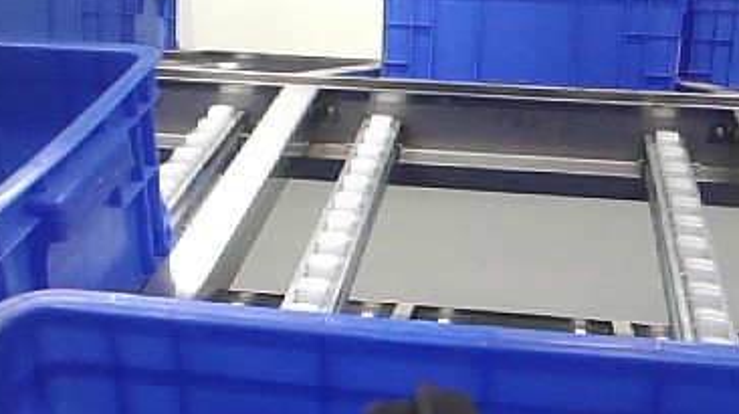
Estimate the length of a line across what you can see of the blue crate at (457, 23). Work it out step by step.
Physical span ≈ 38.2 cm
Edges: (387, 24), (680, 33)
Span in the image = √((680 - 387)² + (33 - 24)²) = 293 px
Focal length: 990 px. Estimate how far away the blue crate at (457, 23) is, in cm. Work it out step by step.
Depth = focal length × physical span / span in the image = 990 × 38.2 / 293 = 129.1 cm
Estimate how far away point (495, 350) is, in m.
0.393
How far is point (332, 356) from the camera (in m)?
0.406
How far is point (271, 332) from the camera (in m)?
0.405
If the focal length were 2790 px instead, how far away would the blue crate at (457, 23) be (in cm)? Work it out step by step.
Depth = focal length × physical span / span in the image = 2790 × 38.2 / 293 = 363.7 cm
